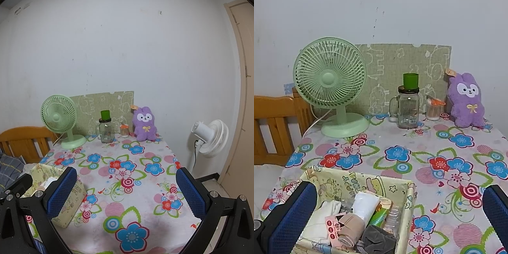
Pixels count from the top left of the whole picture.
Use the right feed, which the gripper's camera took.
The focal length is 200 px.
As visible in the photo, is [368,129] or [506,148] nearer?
[506,148]

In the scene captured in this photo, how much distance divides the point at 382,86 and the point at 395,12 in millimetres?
299

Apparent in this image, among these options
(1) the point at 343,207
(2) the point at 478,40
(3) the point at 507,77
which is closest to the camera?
(1) the point at 343,207

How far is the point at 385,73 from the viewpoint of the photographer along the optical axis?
0.766 m

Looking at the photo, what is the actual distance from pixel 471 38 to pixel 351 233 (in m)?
0.794

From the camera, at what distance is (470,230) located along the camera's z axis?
315 millimetres

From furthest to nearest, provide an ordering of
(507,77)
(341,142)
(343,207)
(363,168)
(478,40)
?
(507,77) > (478,40) > (341,142) > (363,168) > (343,207)

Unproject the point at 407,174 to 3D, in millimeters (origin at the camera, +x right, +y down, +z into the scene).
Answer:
(66, 120, 484)

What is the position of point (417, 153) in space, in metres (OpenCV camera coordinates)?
(0.105, 0.078, 0.565)

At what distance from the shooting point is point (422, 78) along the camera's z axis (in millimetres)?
773

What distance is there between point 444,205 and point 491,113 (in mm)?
641

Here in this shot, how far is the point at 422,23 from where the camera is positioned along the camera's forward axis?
26.64 inches

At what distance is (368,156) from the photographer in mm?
563

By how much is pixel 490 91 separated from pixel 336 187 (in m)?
0.770

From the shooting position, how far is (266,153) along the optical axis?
89.0 cm

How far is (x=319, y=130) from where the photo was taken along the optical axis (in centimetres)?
72.0

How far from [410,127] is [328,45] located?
39.2 cm

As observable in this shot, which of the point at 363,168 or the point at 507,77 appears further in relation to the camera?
the point at 507,77

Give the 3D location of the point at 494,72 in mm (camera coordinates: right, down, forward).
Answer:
(496, -242, 754)

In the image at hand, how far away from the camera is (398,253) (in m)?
0.204

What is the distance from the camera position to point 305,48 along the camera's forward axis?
1.644ft

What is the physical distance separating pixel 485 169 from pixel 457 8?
60.7cm

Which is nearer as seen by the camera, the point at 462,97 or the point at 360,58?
the point at 360,58
